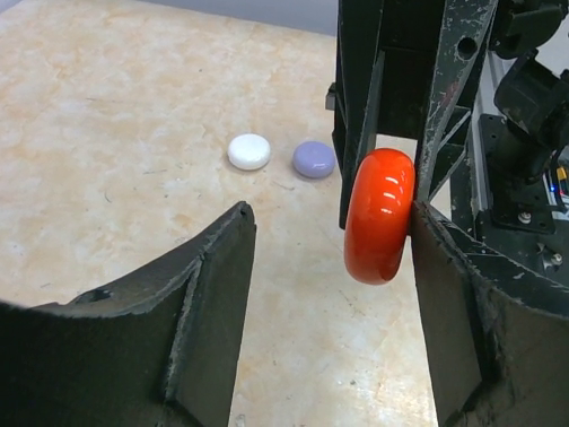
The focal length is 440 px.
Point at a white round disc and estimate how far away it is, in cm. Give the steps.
Position in the image: (248, 150)
Endpoints: (228, 151), (270, 151)
Span in pixels = 270 − 228 = 42 px
Physical span ≈ 4.7 cm
Depth = focal length × physical span ÷ span in pixels = 440 × 4.7 ÷ 42 = 49.2 cm
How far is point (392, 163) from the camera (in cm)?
14.9
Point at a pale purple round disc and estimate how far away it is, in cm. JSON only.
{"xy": [314, 158], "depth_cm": 50.2}
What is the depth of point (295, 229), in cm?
45.0
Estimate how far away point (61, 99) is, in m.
0.553
